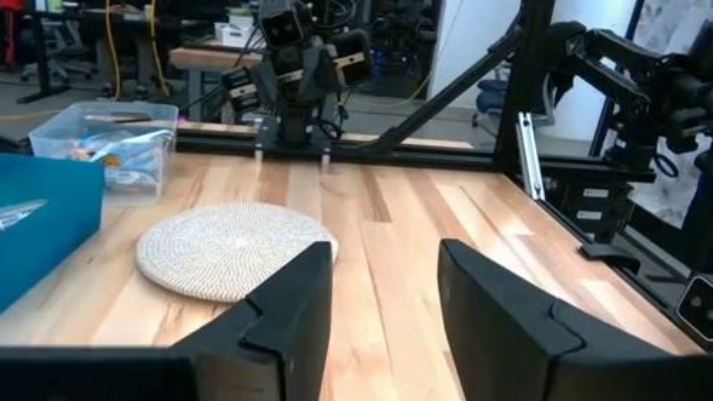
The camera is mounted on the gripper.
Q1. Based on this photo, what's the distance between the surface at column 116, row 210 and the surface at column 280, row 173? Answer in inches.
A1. Around 9.4 inches, point to point.

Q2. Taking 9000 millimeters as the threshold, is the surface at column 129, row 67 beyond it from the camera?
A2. No.

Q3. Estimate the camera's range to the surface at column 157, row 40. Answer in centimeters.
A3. 347.3 centimeters, roughly.

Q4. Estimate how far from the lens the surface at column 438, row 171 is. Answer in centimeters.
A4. It's about 77.2 centimeters away.

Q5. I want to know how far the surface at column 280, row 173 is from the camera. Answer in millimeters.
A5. Maybe 694 millimeters.

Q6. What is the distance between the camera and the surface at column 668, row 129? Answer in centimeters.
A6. That's 71.5 centimeters.

